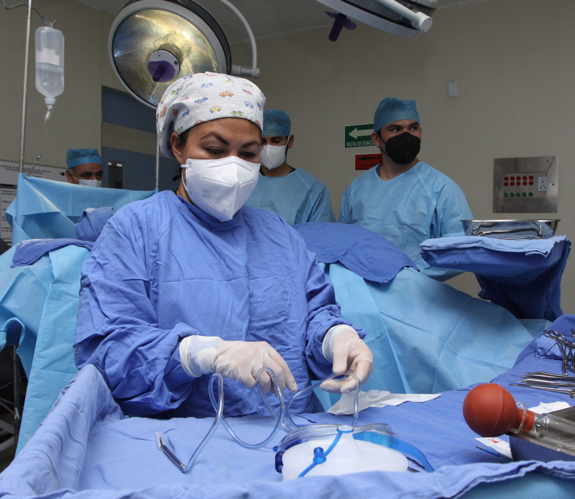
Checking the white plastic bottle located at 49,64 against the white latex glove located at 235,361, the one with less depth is the white latex glove.
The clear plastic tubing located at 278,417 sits 4 feet from the camera.
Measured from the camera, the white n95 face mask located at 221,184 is 4 feet away.
